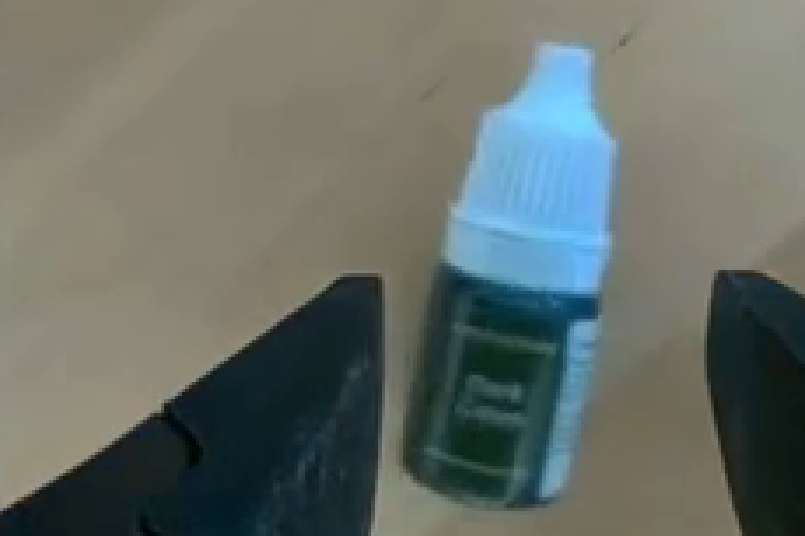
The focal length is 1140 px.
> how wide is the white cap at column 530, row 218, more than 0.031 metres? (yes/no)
No
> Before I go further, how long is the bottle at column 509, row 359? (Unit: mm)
50 millimetres
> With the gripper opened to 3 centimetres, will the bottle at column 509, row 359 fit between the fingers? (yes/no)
Yes
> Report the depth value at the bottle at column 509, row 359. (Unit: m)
0.115 metres
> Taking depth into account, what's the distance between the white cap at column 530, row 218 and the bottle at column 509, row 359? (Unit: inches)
0.6 inches
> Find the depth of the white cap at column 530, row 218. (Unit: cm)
11.7 centimetres
